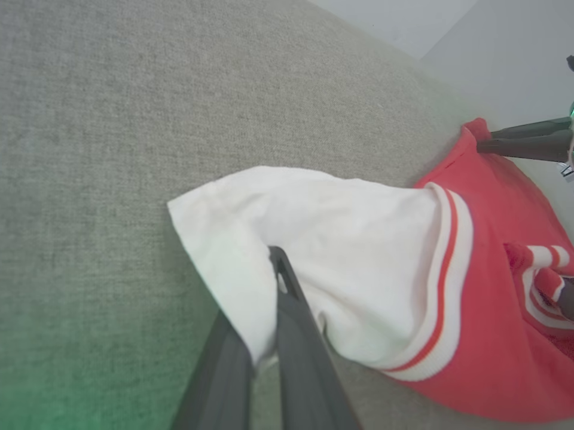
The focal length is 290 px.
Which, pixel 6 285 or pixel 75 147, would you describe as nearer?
pixel 6 285

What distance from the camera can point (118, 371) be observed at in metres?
0.077

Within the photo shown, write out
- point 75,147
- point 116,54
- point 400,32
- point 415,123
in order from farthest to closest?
point 400,32
point 415,123
point 116,54
point 75,147

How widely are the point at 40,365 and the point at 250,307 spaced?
0.187 feet

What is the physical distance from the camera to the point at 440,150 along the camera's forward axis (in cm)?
24.7

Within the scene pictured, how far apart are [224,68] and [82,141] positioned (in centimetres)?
8.5

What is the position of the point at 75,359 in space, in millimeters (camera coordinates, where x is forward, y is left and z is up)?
(73, 57, -39)

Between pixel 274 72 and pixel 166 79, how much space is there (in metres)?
0.069

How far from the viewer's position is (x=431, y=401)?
0.439 feet

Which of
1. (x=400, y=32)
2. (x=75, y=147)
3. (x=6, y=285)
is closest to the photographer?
(x=6, y=285)

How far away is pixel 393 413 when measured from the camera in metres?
0.121

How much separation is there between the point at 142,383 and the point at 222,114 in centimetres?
11.3

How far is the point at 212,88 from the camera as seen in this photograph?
0.143 meters

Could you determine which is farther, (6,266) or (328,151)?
(328,151)

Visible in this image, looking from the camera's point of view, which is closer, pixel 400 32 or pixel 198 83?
pixel 198 83

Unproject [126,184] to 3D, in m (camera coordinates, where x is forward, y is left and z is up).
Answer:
(0.100, 0.056, 0.011)

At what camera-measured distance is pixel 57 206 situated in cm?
8.6

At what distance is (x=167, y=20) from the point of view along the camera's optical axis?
0.496 ft

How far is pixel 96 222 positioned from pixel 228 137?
6.7 cm

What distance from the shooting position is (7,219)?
77mm

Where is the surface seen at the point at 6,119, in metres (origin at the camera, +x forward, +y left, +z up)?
(0.088, 0.092, 0.032)

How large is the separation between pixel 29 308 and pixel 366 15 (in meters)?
0.653

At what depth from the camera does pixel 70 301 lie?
77 mm
